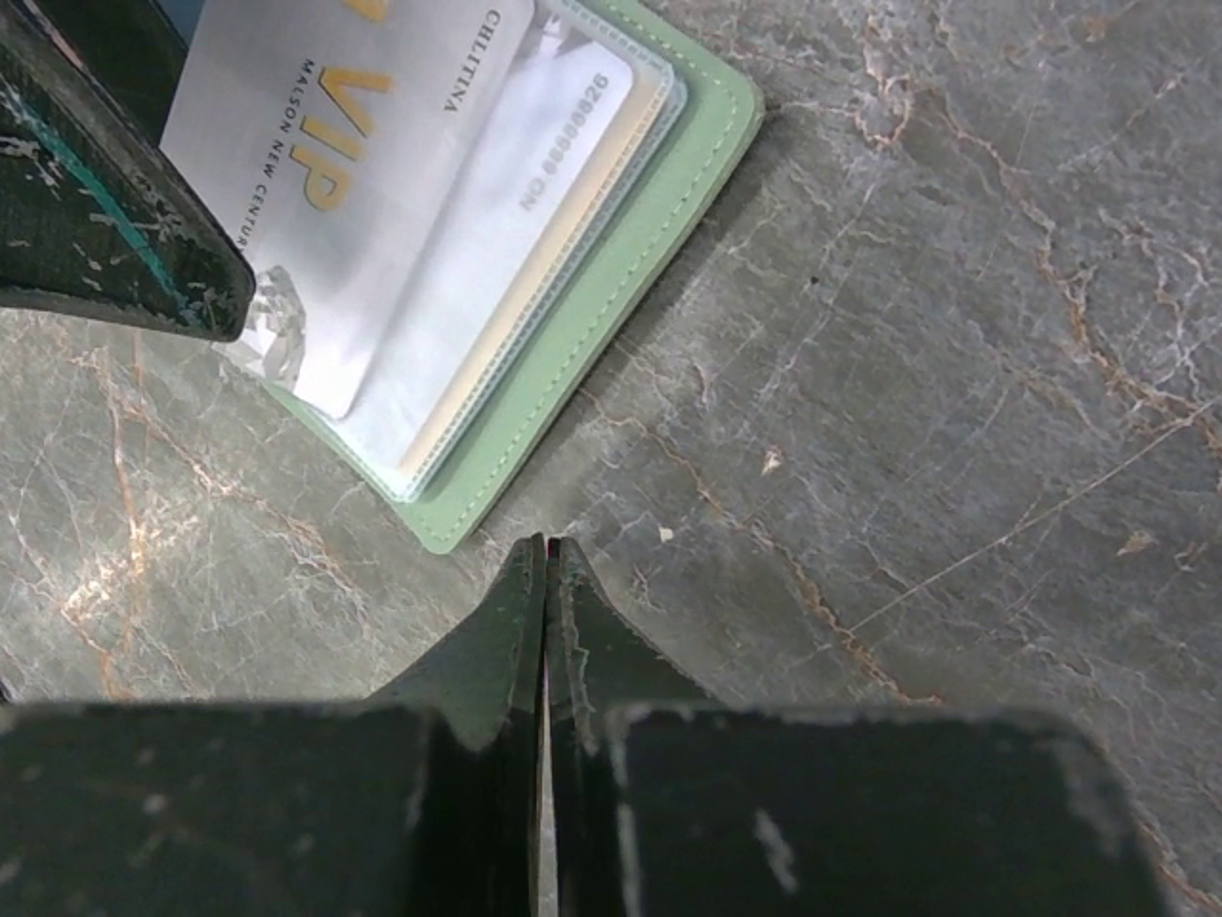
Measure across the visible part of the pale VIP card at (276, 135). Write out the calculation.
Physical size ≈ 5.6 cm
Edge pixels: (177, 88), (440, 212)
Apparent size = √((440 − 177)² + (212 − 88)²) = 291 px
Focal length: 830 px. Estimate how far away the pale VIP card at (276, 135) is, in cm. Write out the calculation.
Distance from the camera = focal length × physical size / apparent size = 830 × 5.6 / 291 = 16.0 cm
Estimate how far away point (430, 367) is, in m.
0.16
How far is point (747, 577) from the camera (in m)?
0.15
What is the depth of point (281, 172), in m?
0.16
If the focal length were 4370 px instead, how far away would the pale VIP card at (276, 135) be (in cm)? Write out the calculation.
Distance from the camera = focal length × physical size / apparent size = 4370 × 5.6 / 291 = 84.1 cm
